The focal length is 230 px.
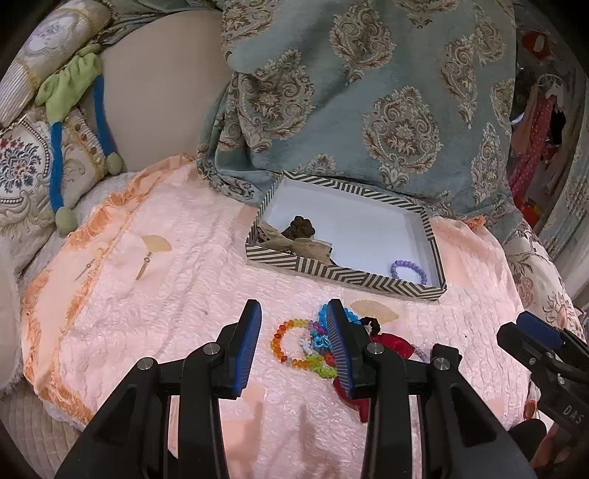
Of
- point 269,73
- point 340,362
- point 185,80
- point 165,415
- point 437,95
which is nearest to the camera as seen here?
point 165,415

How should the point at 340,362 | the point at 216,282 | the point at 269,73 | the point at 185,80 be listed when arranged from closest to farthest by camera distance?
the point at 340,362 → the point at 216,282 → the point at 269,73 → the point at 185,80

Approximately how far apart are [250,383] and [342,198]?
1.309 ft

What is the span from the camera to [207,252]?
0.33m

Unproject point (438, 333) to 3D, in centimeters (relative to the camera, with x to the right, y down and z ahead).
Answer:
(22.4, 13.4, 28.2)

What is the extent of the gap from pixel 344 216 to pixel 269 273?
202mm

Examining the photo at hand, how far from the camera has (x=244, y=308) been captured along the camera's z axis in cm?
10.9

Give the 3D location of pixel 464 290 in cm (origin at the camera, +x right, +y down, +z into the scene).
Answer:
(33.4, 8.5, 34.8)

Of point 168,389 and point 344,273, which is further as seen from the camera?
point 344,273

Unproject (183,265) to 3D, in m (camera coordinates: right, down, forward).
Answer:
(-0.173, 0.029, 0.324)

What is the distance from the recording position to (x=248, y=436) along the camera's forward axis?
0.17 m

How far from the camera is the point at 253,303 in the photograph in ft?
0.37

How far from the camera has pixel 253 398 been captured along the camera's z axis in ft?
0.67

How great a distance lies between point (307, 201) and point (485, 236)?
491mm

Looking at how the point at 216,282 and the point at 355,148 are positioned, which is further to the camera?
the point at 355,148

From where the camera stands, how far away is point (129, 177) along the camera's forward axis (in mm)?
547

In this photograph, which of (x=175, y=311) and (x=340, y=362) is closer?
(x=340, y=362)

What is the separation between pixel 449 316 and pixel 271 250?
31.7 centimetres

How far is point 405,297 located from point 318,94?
44.0 cm

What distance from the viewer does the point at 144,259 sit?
1.047 feet

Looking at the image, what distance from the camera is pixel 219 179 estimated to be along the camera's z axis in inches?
18.66

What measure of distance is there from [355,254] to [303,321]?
0.522 feet

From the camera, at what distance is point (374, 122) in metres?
0.43
